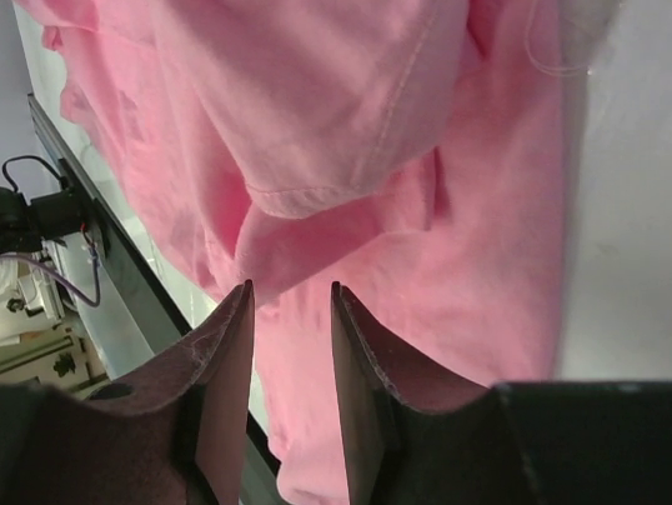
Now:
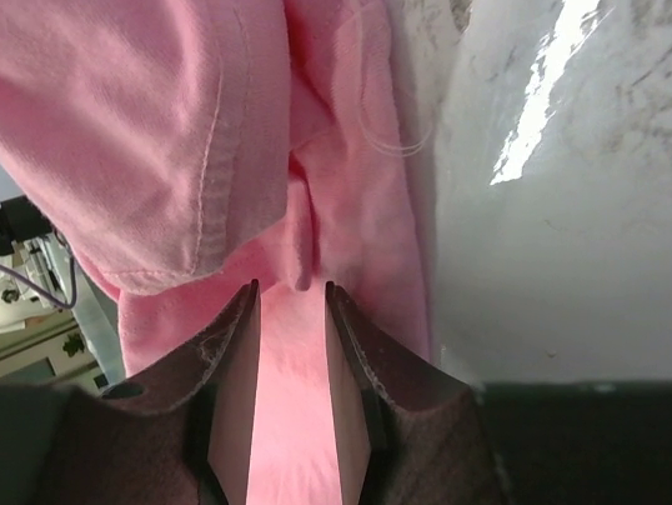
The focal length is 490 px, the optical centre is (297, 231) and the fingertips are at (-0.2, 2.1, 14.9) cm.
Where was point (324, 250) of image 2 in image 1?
[447, 193]
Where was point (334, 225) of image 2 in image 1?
[463, 166]
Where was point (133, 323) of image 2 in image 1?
[250, 262]
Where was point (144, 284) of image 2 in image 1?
[301, 204]
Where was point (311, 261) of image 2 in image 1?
[434, 203]
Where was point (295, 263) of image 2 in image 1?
[419, 203]
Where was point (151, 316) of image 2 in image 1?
[267, 257]
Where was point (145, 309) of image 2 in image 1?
[263, 249]
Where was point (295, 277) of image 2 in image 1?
[417, 218]
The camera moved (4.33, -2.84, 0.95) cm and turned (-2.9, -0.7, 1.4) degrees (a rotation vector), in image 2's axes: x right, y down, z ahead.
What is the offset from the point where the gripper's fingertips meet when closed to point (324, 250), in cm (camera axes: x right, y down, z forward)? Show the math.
Same point in image 1: (447, 193)
Lens distortion: small
Corrected for the turn = (447, 193) rotated by (2.9, 0.7, -1.4) degrees = (453, 164)
Disparity in x = 453 − 324 = 129 px
Pixels from centre = 453 − 297 = 156 px
Depth = (focal length × move right − pixels from centre × move ahead) / disparity = (490 × 4.33 − 156 × 0.95) / 129 = (2121.7 − 148.2) / 129 = 1973.5 / 129 = 15.3 cm
Right of the camera = (x − centre x) × depth / focal length = (324 − 297) × 15.3 / 490 = 0.8 cm
Down from the camera = (y − centre y) × depth / focal length = (250 − 231) × 15.3 / 490 = 0.6 cm
Offset = (right, down, depth) − fingertips = (0.8, 0.6, 15.3) − (-0.2, 2.1, 14.9) = (1.0, -1.5, 0.4) cm
Between the fingers? maybe
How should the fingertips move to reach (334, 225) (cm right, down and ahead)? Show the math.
Same point in image 1: (463, 166)
Lens distortion: small
Corrected for the turn = (463, 166) rotated by (2.9, 0.7, -1.4) degrees = (469, 136)
Disparity in x = 469 − 334 = 135 px
Pixels from centre = 469 − 297 = 172 px
Depth = (focal length × move right − pixels from centre × move ahead) / disparity = (490 × 4.33 − 172 × 0.95) / 135 = (2121.7 − 163.4) / 135 = 1958.3 / 135 = 14.5 cm
Right of the camera = (x − centre x) × depth / focal length = (334 − 297) × 14.5 / 490 = 1.1 cm
Down from the camera = (y − centre y) × depth / focal length = (225 − 231) × 14.5 / 490 = -0.2 cm
Offset = (right, down, depth) − fingertips = (1.1, -0.2, 14.5) − (-0.2, 2.1, 14.9) = (1.3, -2.3, -0.4) cm
Between the fingers? maybe
